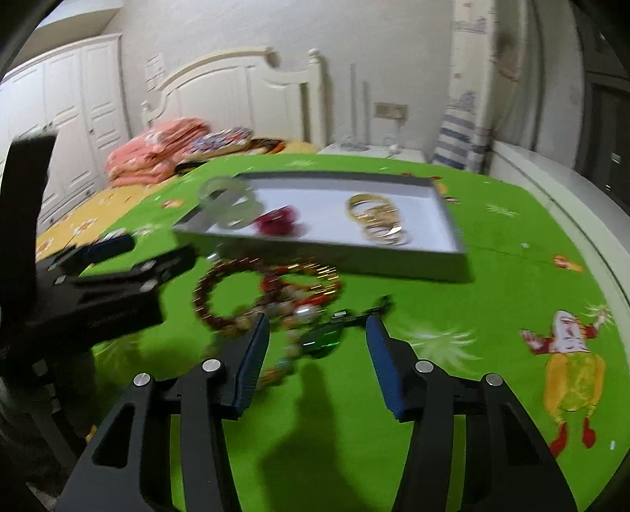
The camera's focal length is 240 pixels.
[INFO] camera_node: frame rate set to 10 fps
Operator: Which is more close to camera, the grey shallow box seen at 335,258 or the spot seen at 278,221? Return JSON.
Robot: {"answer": "grey shallow box"}
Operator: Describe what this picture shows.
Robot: A gripper reaches over a green patterned cloth with beaded jewellery and a shallow grey box holding bangles and a red item, with a bed and a white wardrobe behind.
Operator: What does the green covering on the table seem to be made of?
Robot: It seems to be made of printed fabric.
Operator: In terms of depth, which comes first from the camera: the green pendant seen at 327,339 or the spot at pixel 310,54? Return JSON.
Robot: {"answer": "green pendant seen at 327,339"}
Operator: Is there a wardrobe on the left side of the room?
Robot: Yes, a white wardrobe stands on the left.
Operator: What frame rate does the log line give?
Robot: The log line gives a frame rate of 10 fps.
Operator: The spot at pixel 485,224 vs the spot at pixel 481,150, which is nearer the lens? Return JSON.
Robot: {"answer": "spot at pixel 485,224"}
